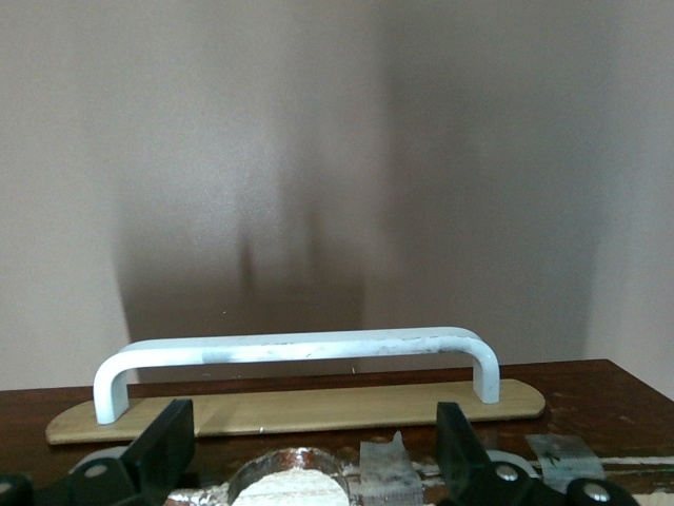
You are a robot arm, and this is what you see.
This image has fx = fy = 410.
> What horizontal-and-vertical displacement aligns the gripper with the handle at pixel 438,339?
right: 5.0 centimetres; up: 2.9 centimetres
